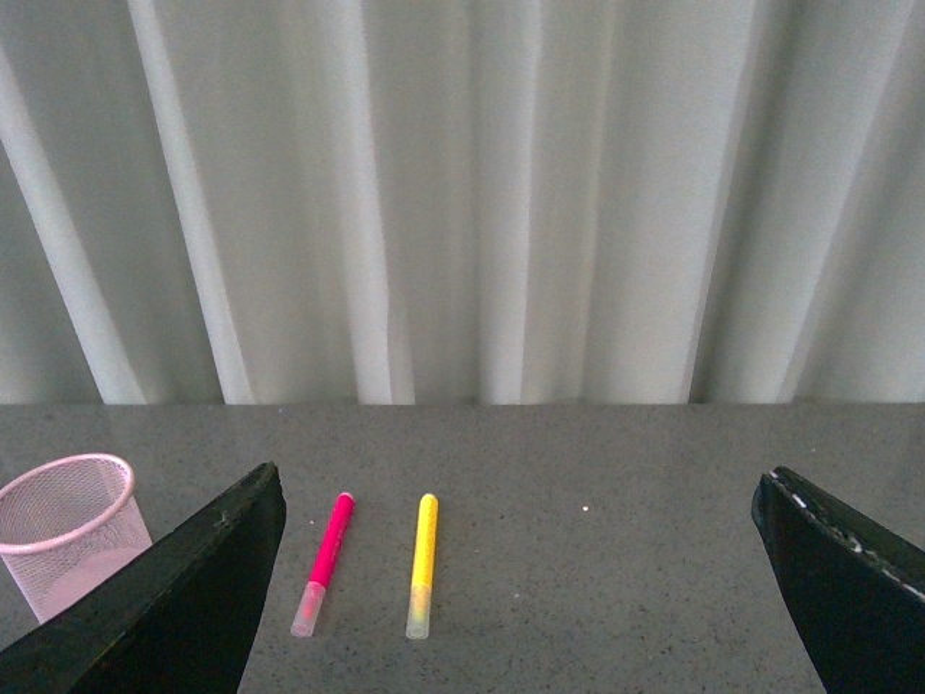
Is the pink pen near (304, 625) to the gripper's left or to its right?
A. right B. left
B
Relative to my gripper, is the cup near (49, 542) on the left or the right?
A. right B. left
B
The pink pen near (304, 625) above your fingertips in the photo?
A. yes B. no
B
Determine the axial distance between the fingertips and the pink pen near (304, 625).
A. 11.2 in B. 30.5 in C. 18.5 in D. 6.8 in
D
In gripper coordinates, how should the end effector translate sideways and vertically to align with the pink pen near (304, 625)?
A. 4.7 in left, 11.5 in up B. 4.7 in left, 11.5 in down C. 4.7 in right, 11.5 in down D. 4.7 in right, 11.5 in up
B
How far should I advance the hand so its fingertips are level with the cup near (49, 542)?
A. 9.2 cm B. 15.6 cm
B
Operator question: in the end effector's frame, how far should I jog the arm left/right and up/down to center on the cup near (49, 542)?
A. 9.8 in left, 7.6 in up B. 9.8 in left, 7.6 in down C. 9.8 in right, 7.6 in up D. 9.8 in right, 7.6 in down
B
